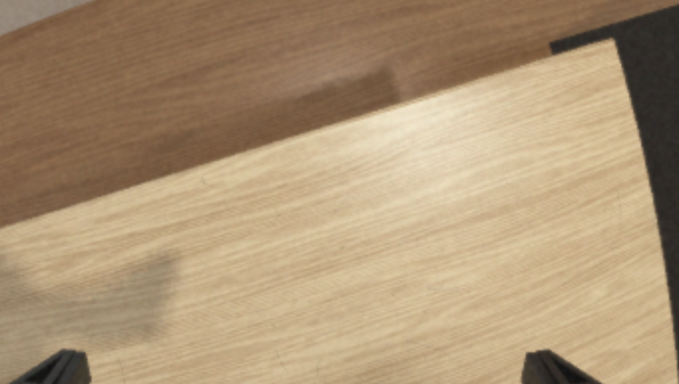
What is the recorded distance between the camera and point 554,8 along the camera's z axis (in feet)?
3.330

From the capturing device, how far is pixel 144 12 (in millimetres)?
935

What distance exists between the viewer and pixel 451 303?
0.380m

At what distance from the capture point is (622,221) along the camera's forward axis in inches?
15.32

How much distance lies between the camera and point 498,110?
370mm

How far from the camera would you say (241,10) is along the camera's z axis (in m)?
0.954

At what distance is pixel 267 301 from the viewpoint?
1.202 feet

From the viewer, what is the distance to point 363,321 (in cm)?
37.5

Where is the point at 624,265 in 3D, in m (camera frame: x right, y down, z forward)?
(0.203, 0.056, 0.393)

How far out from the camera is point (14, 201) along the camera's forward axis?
3.095 ft
